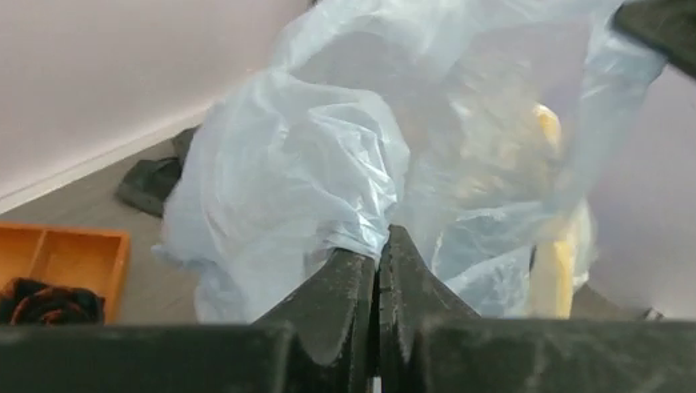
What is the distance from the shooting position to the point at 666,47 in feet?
0.923

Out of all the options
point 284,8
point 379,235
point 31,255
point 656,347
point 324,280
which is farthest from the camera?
point 284,8

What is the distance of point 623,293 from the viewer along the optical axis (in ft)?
2.845

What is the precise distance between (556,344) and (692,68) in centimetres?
31.4

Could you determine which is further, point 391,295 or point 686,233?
point 686,233

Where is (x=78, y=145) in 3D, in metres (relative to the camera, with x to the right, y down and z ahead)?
(-0.365, -0.070, 0.801)

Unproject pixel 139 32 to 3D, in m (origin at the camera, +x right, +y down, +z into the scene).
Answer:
(-0.274, -0.216, 0.764)

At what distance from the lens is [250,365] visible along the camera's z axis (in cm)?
3.4

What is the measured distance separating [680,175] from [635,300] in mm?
226

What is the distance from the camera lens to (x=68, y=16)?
0.673 m

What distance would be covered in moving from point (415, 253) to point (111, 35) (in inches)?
28.49

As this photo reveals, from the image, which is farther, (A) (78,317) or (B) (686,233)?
(B) (686,233)

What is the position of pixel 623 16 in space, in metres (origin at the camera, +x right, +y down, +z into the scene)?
(0.143, -0.093, 0.284)

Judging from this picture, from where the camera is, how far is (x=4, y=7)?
612mm

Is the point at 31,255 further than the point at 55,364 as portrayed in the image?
Yes

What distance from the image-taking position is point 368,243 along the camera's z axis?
0.410 ft

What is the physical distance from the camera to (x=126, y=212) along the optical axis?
77.1 centimetres

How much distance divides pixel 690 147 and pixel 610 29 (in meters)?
0.521

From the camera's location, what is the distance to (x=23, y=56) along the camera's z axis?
664mm

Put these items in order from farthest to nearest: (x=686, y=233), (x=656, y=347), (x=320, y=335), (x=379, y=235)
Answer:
(x=686, y=233), (x=379, y=235), (x=320, y=335), (x=656, y=347)

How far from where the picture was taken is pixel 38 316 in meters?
0.600

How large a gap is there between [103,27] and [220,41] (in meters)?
0.206

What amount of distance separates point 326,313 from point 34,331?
0.054 m
